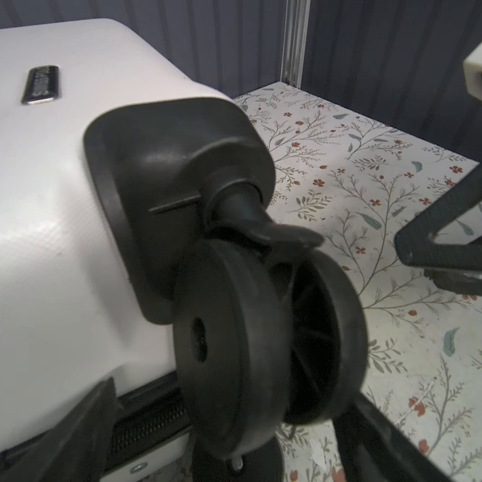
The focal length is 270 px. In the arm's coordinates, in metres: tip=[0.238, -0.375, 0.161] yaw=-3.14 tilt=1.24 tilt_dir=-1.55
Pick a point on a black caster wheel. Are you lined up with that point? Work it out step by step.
Black caster wheel: at (257, 466)
Spot straight below the gripper: (230, 452)
Offset right in the image: about 0.017 m
Offset up in the image: about -0.007 m
Image right, in the arm's axes = (cos(yaw), sin(yaw)) = (cos(-3.14), sin(-3.14)) = (-1.000, -0.002)
Image up, in the arm's axes = (-sin(yaw), cos(yaw)) = (0.002, -1.000)
Move = offset right * image right + offset up * image up = 0.017 * (-1.000, -0.002) + (-0.007) * (0.002, -1.000) = (-0.017, 0.007) m
New position = tip + move = (0.238, -0.375) + (-0.017, 0.007) = (0.221, -0.368) m
Distance to move = sqrt((-0.017)^2 + 0.007^2) = 0.018 m
Lined up (within 0.02 m)? 0.018 < 0.02, so yes
